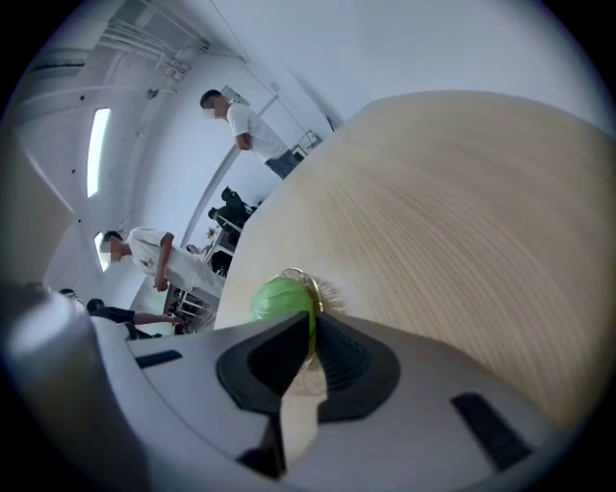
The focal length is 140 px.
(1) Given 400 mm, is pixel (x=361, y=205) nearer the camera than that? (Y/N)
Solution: Y
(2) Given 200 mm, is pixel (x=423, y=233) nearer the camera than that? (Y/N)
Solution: Y
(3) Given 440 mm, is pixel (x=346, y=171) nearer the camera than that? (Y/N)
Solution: Y
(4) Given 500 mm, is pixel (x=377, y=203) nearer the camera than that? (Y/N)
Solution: Y
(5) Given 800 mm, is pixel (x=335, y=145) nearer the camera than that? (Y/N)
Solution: Y
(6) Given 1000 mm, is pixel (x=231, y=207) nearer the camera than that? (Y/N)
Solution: N
